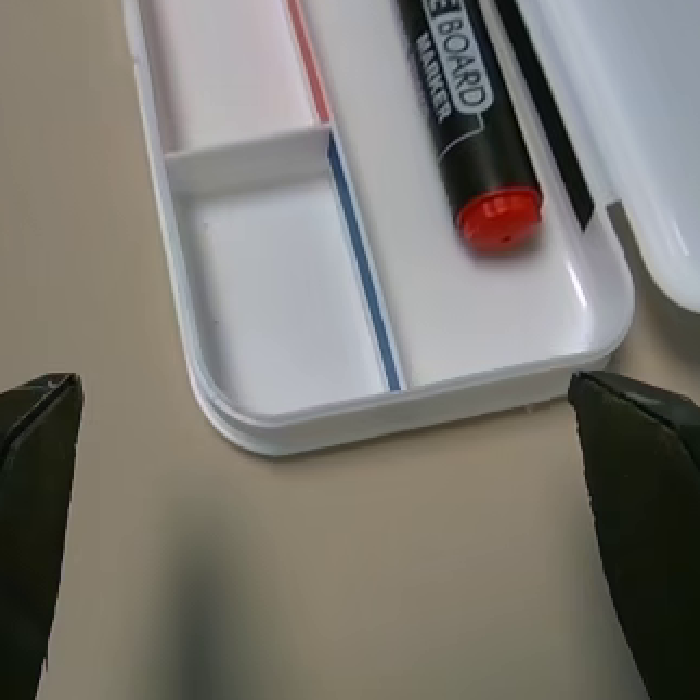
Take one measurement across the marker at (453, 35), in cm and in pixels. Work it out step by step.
Real size ≈ 1.7 cm
Edges: (407, 49), (484, 27)
Apparent size = √((484 − 407)² + (49 − 27)²) = 80 px
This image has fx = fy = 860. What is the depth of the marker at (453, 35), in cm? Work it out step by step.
Depth = focal length × real size ÷ apparent size = 860 × 1.7 ÷ 80 = 18.3 cm
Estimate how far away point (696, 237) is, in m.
0.157
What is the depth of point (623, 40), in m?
0.175
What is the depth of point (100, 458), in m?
0.169
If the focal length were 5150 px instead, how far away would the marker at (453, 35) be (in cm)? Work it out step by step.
Depth = focal length × real size ÷ apparent size = 5150 × 1.7 ÷ 80 = 109.4 cm
